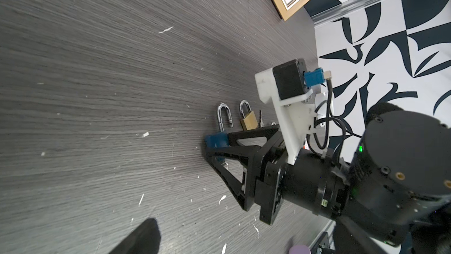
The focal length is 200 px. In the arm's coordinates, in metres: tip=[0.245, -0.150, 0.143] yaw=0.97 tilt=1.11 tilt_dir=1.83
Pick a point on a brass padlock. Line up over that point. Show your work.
Brass padlock: at (248, 122)
Where the gripper would land: (121, 208)
Gap right in the picture ≈ 0.175 m
Gap up in the picture ≈ 0.108 m
Picture right, in the arm's axes = (cos(yaw), sin(yaw)) = (cos(0.97), sin(0.97)) = (0.565, 0.825)
Picture up, in the arm's axes = (-sin(yaw), cos(yaw)) = (-0.825, 0.565)
Move = gap right × picture right + gap up × picture up = 0.175 × (0.565, 0.825) + 0.108 × (-0.825, 0.565) = (0.010, 0.205) m
New position = tip + move = (0.245, -0.150) + (0.010, 0.205) = (0.255, 0.055) m
Length of the move = √(0.010² + 0.205²) = 0.205 m
Lined up before the move (within 0.02 m)? 0.205 ≥ 0.02, so no
